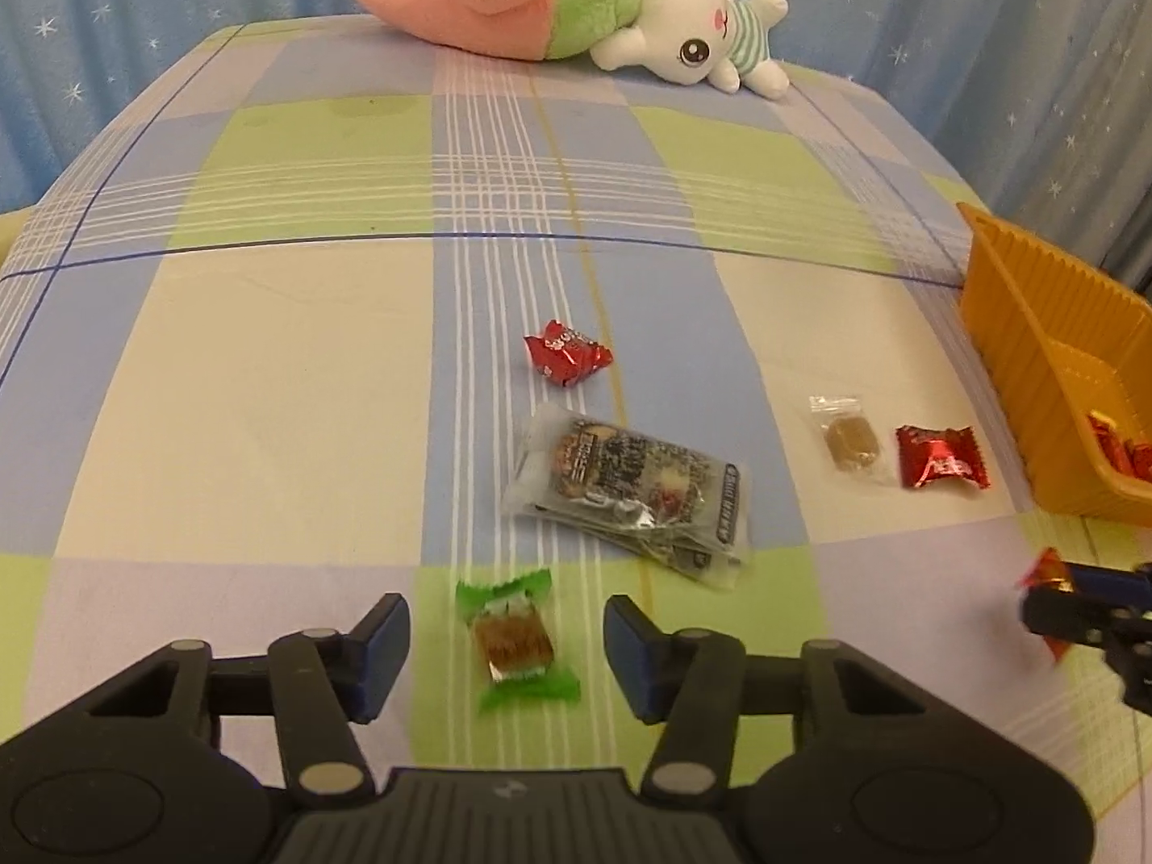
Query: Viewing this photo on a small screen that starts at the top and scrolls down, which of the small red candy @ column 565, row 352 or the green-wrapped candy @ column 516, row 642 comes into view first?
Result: the small red candy
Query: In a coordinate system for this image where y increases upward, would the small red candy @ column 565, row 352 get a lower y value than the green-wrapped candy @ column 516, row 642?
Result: no
